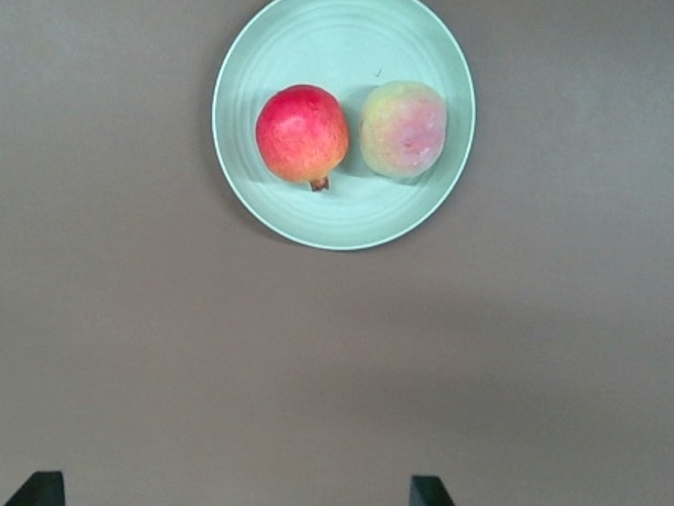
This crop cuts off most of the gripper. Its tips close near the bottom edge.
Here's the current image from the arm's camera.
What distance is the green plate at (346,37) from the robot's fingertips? 43.8 cm
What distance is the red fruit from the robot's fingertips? 33.6 cm
